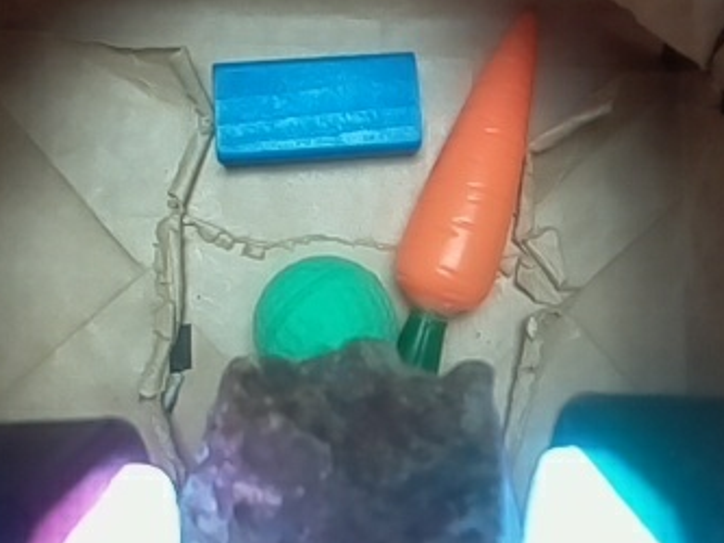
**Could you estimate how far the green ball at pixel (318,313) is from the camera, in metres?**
Estimated at 0.197 m.

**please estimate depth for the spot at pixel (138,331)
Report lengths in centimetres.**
21.7 cm.

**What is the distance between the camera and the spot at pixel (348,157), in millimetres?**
218 mm or so.

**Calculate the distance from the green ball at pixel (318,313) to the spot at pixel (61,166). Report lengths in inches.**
I get 3.7 in.

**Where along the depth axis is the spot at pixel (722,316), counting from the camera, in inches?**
I'd estimate 8.6 in.

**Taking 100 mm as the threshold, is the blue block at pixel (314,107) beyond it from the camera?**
Yep

